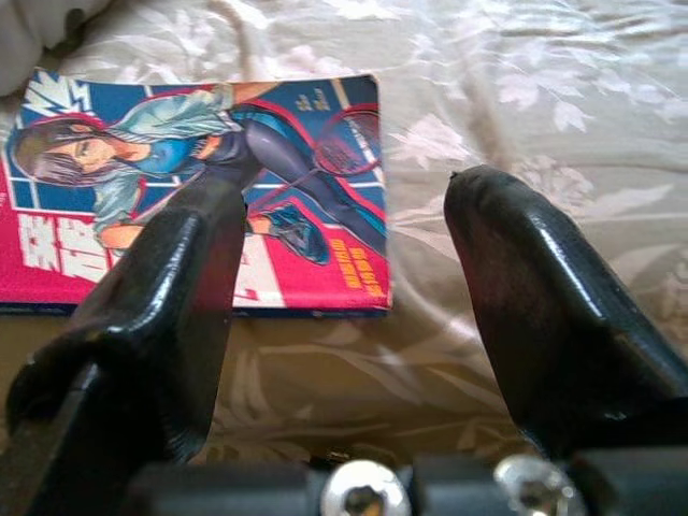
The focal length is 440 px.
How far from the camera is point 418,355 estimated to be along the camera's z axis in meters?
0.23

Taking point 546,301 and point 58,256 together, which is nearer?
point 546,301

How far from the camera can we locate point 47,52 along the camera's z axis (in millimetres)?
307

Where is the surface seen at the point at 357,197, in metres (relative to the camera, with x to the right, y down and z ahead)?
(0.010, -0.030, 0.243)

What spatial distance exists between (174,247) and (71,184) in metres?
0.22

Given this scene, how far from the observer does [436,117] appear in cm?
30.2

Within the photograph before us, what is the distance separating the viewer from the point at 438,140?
0.952 ft

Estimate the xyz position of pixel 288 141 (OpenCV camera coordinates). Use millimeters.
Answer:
(-31, -65, 259)

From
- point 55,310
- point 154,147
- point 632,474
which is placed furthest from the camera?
point 154,147

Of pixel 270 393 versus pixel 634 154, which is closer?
pixel 270 393

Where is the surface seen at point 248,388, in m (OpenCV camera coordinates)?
(-0.049, 0.074, 0.232)

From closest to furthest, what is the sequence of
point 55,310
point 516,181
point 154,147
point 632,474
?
point 632,474
point 516,181
point 55,310
point 154,147

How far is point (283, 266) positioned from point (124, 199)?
0.10 meters

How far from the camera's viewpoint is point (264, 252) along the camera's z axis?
22.5cm

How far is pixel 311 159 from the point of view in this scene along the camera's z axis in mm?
254

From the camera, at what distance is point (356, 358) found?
9.11 inches

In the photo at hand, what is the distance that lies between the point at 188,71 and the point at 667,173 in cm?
33.5

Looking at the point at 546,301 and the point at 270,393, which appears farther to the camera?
the point at 270,393

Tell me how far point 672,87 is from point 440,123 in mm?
198

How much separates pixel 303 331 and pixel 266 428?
7.6 centimetres

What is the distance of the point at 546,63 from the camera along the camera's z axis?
34.2 centimetres

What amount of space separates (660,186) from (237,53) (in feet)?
1.01

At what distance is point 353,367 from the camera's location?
23.3cm
